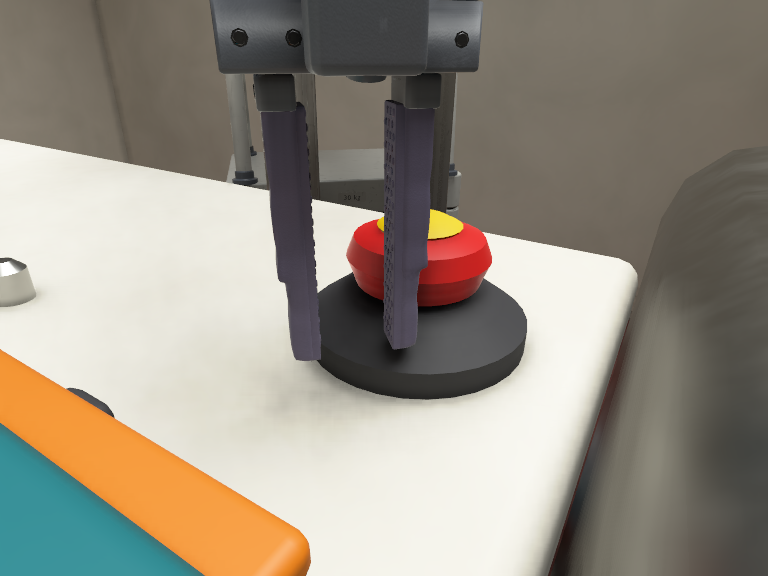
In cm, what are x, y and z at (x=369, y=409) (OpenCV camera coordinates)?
(-0.6, 5.4, 21.5)

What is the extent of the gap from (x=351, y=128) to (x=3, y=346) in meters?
1.97

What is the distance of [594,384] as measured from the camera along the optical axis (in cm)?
24.4

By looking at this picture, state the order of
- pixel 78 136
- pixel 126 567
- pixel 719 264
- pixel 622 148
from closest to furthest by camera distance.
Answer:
pixel 126 567 → pixel 719 264 → pixel 622 148 → pixel 78 136

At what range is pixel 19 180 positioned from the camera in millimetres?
576

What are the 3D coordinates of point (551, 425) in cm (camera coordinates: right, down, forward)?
(7.2, 5.9, 20.8)

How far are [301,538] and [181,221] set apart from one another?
0.42 m

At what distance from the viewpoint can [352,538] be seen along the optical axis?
0.517 ft

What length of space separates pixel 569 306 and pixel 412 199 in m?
0.17

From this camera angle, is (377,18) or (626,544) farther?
(626,544)

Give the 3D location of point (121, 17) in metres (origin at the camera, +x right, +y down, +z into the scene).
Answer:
(-1.395, -1.437, 2.580)

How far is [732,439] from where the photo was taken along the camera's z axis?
173 mm

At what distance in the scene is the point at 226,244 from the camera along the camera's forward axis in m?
0.40

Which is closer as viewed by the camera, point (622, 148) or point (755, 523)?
point (755, 523)

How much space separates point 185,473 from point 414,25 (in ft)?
0.39

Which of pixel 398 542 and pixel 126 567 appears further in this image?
pixel 398 542

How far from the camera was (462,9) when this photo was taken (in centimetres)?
14.8

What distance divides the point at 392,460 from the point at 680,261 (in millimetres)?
312

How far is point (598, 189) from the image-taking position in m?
1.67

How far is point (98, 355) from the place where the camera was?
25.0 cm

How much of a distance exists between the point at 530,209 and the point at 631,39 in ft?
2.00

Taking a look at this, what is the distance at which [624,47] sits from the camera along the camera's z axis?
1481 millimetres

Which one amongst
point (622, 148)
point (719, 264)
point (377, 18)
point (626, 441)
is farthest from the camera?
point (622, 148)
